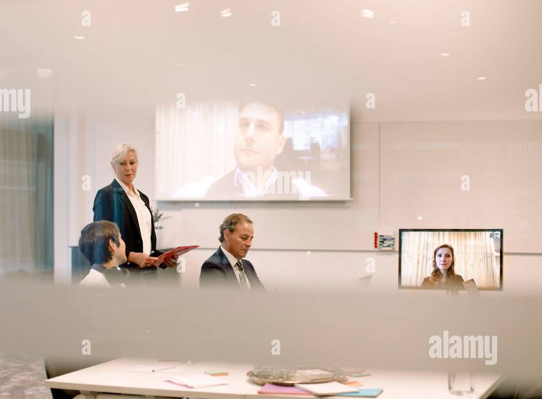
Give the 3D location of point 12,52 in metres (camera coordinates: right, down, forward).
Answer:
(-1.30, -0.74, 4.29)

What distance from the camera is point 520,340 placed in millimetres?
3628

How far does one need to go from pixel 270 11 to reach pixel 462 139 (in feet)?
3.48

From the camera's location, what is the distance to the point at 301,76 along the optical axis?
383 cm

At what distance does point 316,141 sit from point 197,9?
0.89 meters

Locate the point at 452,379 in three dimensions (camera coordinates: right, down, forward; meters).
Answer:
(0.72, 0.71, 3.38)

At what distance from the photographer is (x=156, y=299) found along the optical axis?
392 cm

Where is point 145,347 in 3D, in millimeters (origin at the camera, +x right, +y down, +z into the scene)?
(-590, 696, 4001)

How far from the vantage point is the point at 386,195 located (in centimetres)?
379

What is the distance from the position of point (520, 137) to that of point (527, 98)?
18cm

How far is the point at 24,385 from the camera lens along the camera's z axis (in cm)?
448

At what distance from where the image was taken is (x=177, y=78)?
13.0 feet

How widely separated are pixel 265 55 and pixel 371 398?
1.65m

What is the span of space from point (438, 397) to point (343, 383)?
0.39 metres

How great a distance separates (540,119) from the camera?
361 cm

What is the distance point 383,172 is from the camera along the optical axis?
382cm

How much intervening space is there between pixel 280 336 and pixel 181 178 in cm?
84

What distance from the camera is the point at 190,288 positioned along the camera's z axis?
386cm
